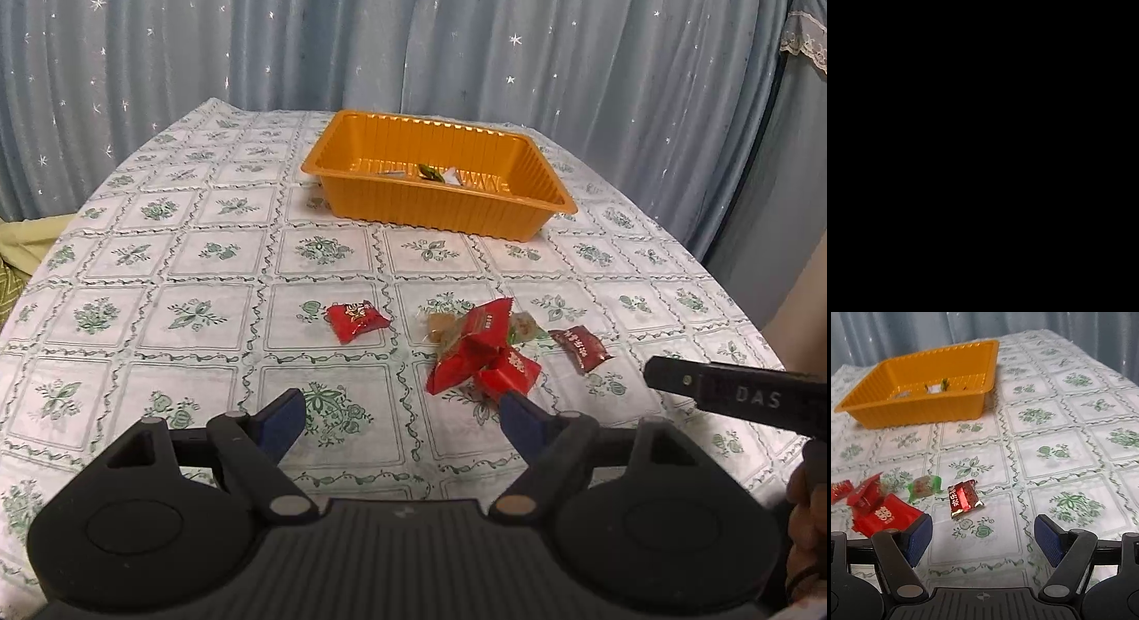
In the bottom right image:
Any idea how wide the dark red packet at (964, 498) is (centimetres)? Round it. Around 3 centimetres.
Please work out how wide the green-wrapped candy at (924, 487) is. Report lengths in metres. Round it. Around 0.04 metres.
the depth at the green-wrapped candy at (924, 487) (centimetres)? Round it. Around 28 centimetres.
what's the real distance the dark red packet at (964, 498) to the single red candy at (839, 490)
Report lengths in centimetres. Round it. Around 17 centimetres.
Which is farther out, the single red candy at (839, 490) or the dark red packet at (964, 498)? The single red candy.
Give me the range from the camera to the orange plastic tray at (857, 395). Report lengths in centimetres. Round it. Around 42 centimetres.
